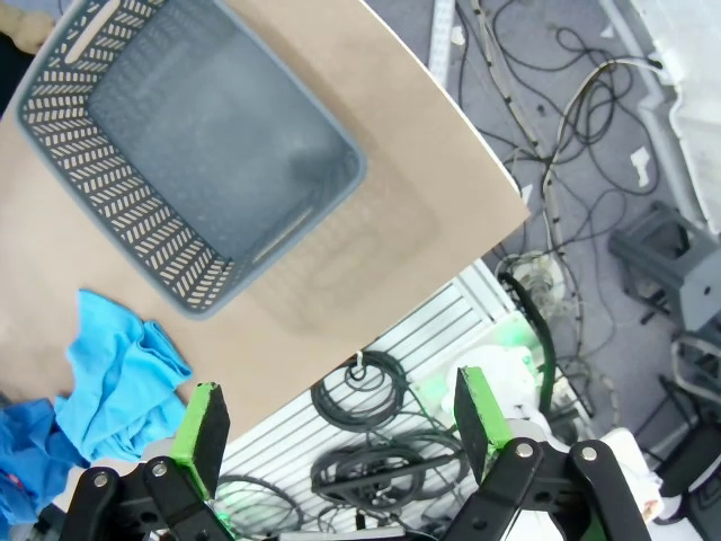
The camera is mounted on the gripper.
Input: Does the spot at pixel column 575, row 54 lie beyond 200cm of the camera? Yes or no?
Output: No.
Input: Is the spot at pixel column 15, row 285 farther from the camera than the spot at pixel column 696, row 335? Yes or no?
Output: No.
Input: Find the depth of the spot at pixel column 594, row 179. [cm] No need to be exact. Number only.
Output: 129
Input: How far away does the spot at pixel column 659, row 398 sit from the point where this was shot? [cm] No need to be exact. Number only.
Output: 174
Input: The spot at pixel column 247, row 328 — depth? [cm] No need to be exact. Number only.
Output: 51
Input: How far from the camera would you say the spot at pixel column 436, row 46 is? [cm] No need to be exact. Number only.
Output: 109
